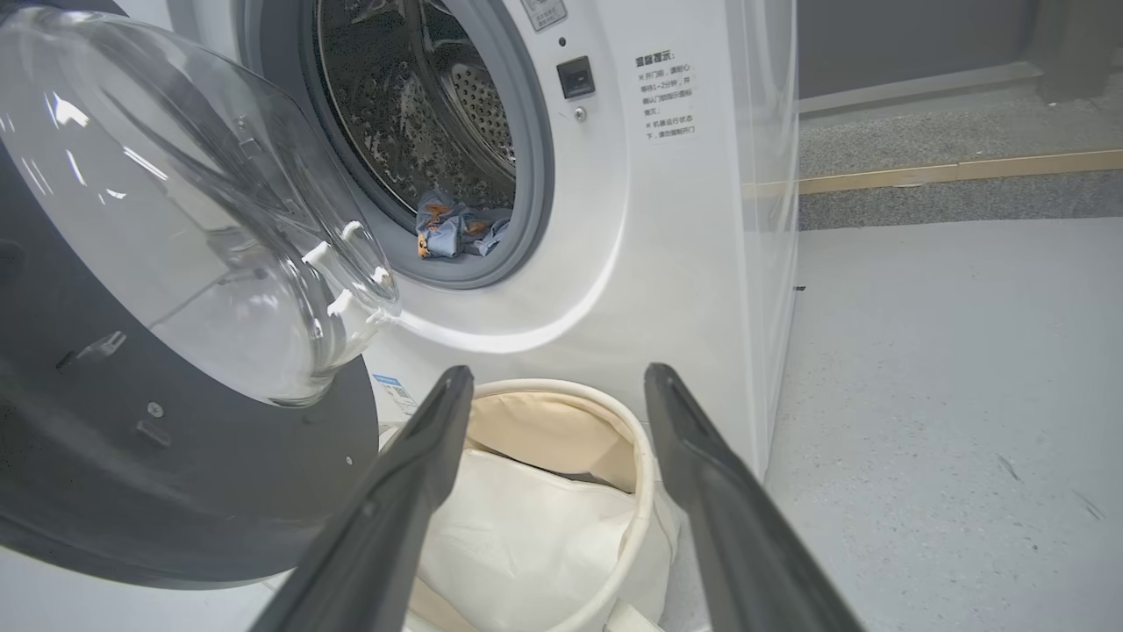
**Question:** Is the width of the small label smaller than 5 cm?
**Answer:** Yes

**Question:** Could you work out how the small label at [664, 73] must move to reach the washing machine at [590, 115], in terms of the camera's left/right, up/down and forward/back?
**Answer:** 3.8 cm to the left, 0.0 cm down, 5.3 cm forward

